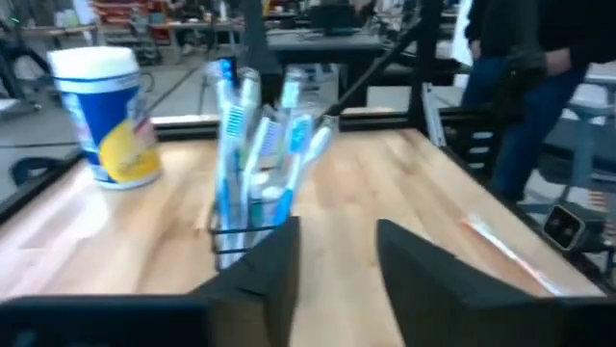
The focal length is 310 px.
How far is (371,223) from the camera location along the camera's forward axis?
1.286 feet

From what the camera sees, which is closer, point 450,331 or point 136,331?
point 136,331

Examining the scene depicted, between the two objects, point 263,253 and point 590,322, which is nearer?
point 590,322

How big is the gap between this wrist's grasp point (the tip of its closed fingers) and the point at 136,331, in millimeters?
80

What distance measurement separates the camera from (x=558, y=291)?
11.26 inches

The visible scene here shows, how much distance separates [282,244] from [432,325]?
0.132 ft

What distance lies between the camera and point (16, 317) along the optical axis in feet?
0.11

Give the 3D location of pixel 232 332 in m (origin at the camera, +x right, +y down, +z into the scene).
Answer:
(-0.010, 0.021, 0.041)

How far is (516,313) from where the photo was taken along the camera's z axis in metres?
0.04

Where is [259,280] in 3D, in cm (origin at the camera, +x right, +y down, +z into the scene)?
(-1.0, 2.1, 6.4)

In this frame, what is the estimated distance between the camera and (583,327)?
3.6 centimetres

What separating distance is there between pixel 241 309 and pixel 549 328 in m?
0.04

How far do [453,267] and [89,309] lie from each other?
6.7cm

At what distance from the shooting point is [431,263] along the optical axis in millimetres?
72

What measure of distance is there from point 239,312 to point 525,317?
0.131 feet

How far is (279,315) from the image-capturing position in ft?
0.24

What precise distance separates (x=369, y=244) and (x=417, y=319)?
0.29m

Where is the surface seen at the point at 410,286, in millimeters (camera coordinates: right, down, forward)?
(25, 28, 78)

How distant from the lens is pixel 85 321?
3.5cm

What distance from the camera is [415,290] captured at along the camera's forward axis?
7.6cm

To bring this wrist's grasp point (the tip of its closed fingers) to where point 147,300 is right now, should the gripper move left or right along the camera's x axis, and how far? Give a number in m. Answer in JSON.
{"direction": "left", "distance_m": 0.029}

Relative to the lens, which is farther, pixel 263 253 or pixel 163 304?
pixel 263 253

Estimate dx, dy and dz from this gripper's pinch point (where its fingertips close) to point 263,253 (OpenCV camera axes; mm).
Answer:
(-22, 0, -32)
